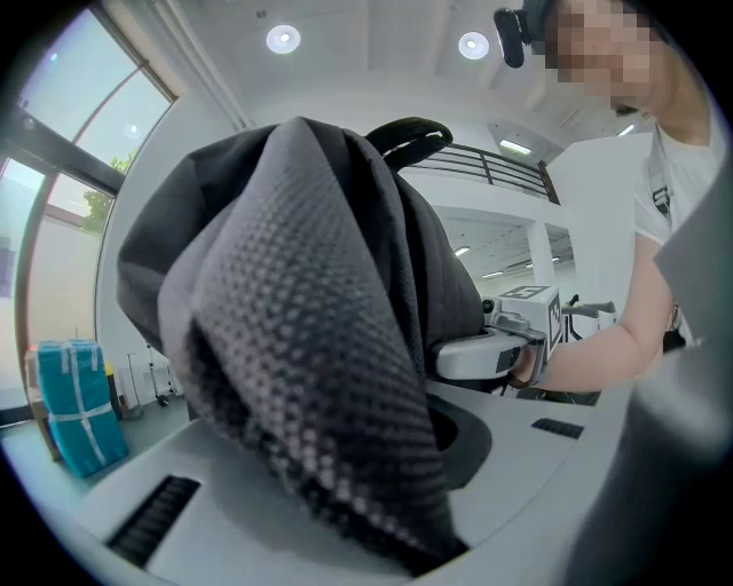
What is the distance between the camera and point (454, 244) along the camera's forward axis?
361.1 centimetres

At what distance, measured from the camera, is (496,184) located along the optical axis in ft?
6.855

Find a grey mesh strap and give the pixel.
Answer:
[310,377]

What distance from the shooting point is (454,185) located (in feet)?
6.149

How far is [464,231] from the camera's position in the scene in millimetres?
3005

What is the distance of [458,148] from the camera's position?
83.01 inches

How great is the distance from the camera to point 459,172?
209.0cm

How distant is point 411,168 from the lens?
215.8 cm

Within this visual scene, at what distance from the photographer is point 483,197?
6.155 feet
